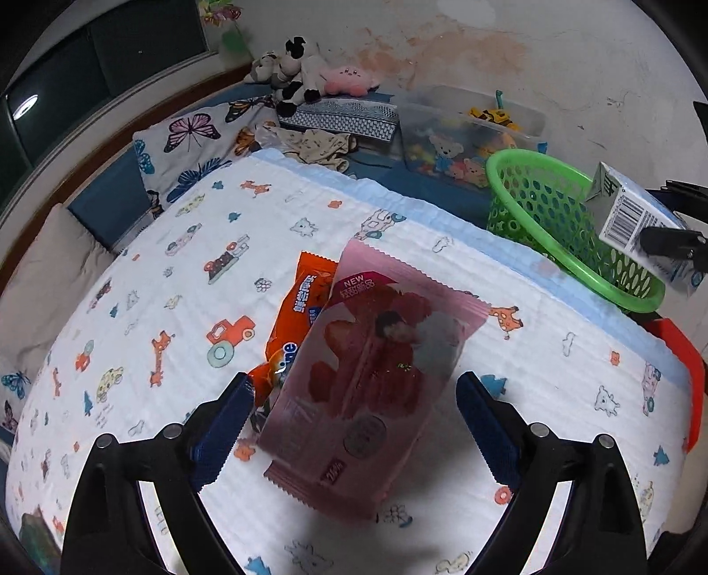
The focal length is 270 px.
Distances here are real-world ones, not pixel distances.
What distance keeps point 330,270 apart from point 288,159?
9.87 inches

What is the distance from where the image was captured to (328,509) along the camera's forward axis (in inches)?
4.03

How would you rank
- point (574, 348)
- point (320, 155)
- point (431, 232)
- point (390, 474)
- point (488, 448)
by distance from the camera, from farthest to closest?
point (320, 155)
point (431, 232)
point (574, 348)
point (390, 474)
point (488, 448)

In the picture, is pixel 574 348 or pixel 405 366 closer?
pixel 405 366

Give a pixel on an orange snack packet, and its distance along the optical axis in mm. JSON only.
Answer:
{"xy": [301, 310], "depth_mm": 156}

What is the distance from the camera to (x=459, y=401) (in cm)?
10.3

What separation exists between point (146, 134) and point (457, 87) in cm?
109.2

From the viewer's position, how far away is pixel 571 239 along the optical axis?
0.330 metres

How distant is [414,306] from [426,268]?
0.289ft

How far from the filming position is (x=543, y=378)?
13.9cm

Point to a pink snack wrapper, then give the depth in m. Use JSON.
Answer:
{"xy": [372, 376], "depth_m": 0.110}

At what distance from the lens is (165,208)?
0.730 meters

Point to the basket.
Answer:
[531, 212]

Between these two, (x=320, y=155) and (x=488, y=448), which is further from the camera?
(x=320, y=155)

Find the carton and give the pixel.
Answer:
(633,221)

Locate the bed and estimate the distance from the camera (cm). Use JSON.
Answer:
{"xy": [177, 310], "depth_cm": 20.3}

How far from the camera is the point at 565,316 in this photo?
0.517 ft

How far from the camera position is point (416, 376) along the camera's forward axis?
0.108 m

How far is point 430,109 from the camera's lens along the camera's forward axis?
0.550 m

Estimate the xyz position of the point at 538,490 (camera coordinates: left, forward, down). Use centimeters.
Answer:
(-4.5, 4.2, 4.6)

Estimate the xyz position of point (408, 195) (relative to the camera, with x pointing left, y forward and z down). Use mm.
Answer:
(-157, 719, -299)

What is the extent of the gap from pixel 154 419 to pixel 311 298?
154 millimetres

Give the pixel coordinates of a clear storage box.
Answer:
[465, 128]
